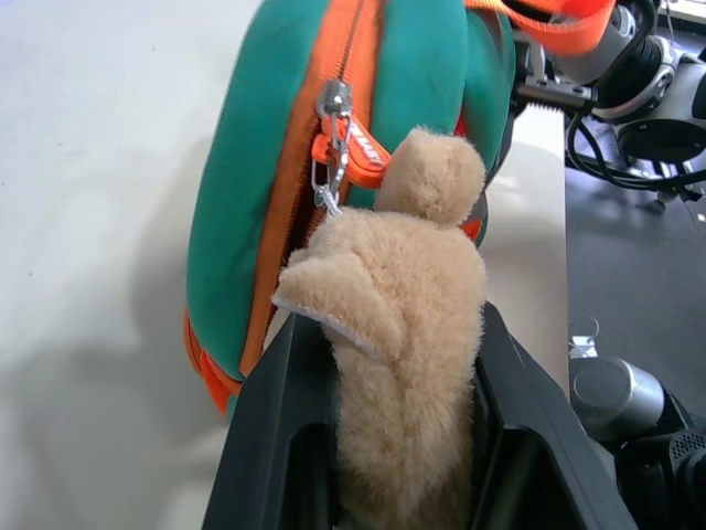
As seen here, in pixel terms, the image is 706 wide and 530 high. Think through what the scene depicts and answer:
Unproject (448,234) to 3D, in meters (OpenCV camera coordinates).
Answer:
(0.016, -0.005, 0.071)

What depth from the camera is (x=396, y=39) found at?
12.2 centimetres

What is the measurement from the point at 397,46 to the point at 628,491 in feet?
1.421

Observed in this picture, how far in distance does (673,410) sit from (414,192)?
1.557ft

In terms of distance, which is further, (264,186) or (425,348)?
(264,186)

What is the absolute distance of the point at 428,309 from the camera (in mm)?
62

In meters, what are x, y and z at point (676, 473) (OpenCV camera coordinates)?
(0.265, 0.169, 0.349)

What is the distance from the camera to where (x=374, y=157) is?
104 millimetres

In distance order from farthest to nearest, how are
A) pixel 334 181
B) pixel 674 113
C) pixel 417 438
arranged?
pixel 674 113, pixel 334 181, pixel 417 438

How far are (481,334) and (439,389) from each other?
0.042ft

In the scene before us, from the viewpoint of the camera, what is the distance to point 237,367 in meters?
0.150

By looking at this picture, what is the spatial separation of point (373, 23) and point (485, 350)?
10.0 cm

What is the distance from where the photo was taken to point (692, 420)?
0.408m

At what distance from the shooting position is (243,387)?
0.062 meters

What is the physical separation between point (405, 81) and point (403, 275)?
80 millimetres

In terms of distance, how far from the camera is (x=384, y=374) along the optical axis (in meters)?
0.061

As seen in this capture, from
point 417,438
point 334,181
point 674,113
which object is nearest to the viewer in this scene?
point 417,438

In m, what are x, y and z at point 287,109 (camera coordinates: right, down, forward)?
(-0.017, -0.042, 0.117)

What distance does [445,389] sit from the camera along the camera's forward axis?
0.061 m

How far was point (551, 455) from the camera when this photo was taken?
0.179ft

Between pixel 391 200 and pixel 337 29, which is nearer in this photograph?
pixel 391 200

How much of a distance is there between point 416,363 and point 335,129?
0.065 meters

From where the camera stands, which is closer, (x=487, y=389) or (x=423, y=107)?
(x=487, y=389)
